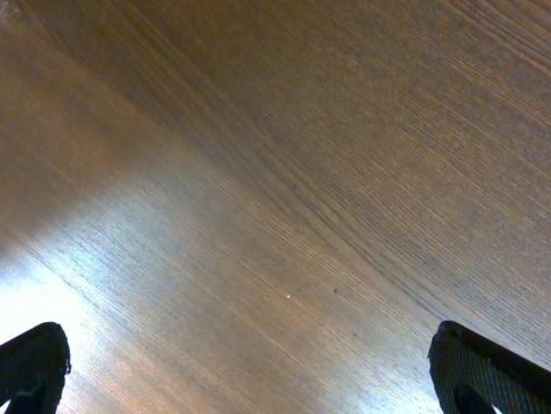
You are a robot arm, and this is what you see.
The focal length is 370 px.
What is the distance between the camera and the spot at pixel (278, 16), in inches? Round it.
About 10 inches.

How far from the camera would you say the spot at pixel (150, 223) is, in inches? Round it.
About 13 inches.

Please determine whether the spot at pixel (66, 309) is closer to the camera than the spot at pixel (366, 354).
No.

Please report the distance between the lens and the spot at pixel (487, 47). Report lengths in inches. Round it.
About 9 inches.

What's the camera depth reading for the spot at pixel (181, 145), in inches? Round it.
About 12 inches.

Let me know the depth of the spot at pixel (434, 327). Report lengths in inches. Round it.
About 11 inches.

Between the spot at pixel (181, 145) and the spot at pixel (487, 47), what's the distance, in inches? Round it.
About 9 inches.

